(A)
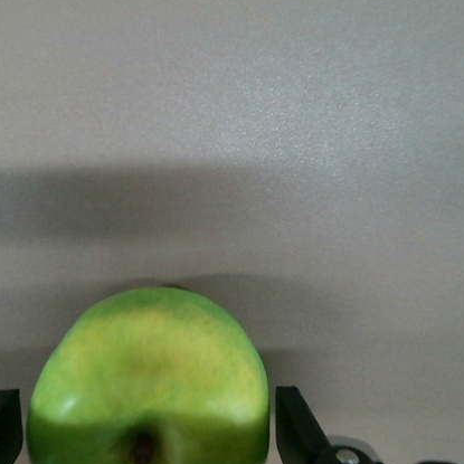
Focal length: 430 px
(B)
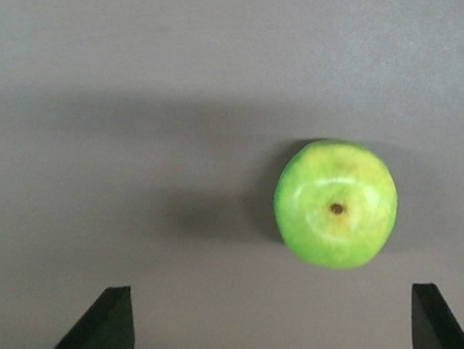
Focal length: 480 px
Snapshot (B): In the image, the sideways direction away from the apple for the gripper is left.
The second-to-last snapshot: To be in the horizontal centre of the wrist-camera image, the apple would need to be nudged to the right.
